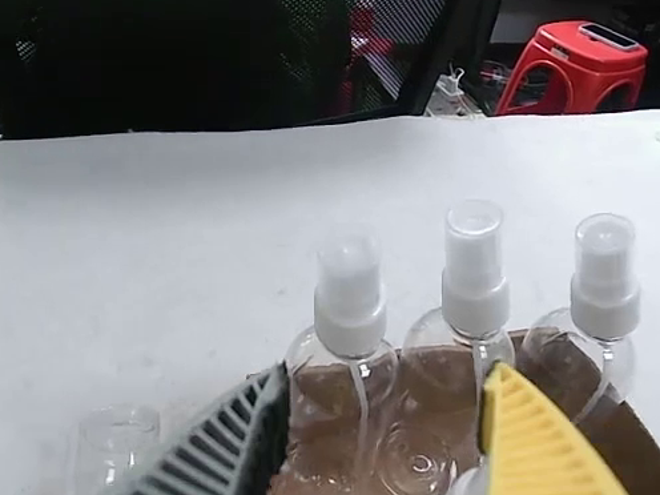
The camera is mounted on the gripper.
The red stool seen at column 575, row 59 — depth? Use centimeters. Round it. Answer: Roughly 145 cm
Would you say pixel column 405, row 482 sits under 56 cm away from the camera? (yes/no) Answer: Yes
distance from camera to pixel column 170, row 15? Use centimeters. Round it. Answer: Roughly 48 cm
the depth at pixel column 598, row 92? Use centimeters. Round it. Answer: Roughly 146 cm
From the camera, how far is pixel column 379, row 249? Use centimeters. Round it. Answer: Roughly 39 cm
